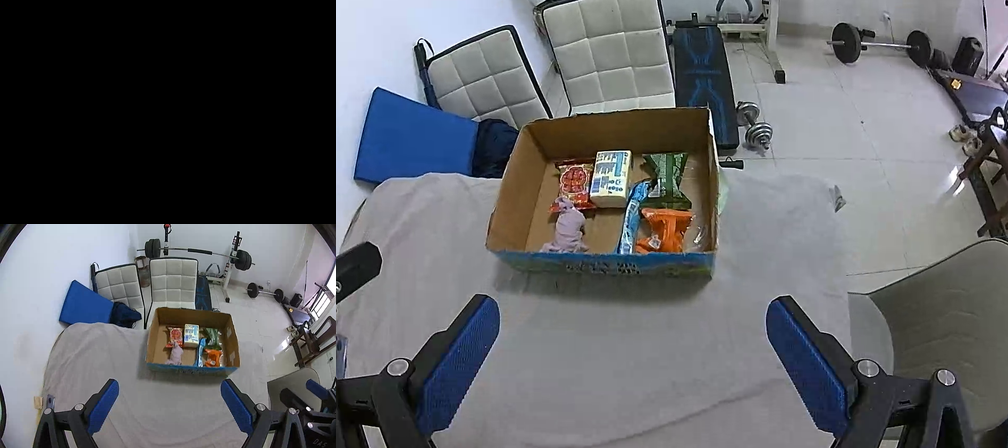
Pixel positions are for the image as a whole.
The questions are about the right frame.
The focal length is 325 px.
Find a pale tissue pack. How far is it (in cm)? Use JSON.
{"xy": [611, 184], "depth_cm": 52.3}
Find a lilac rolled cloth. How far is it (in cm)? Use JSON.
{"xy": [567, 228], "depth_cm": 49.0}
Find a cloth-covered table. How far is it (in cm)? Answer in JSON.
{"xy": [622, 352], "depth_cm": 42.7}
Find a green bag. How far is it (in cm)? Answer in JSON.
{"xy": [664, 179], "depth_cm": 50.2}
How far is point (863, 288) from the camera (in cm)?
100.9
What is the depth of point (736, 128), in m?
1.377
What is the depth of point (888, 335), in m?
0.556
